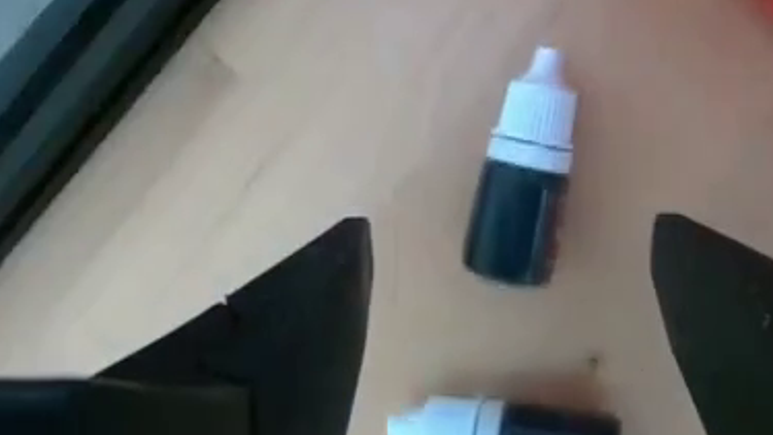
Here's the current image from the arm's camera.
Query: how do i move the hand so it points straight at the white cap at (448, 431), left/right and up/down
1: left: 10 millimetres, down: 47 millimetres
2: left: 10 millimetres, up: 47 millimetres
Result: 1
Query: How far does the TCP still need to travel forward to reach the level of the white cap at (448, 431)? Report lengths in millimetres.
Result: 6 millimetres.
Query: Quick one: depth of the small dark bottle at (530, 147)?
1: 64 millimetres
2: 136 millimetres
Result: 2
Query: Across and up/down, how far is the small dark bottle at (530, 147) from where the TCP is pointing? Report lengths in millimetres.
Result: Right: 7 millimetres, up: 4 millimetres.
